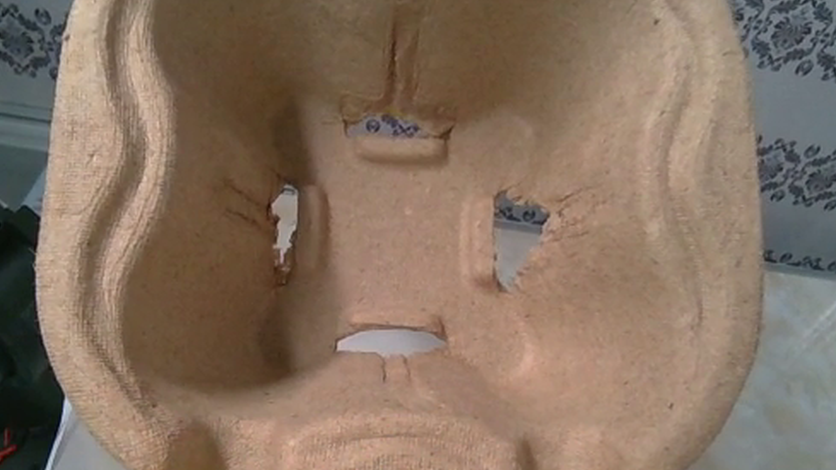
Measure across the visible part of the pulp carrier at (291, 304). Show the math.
True size ≈ 10.1 cm
Edge pixels: (38, 304), (759, 304)
Size in pixels = 759 - 38 = 721 px
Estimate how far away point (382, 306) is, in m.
0.13
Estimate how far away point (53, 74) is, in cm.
60.7
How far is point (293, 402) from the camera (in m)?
0.10
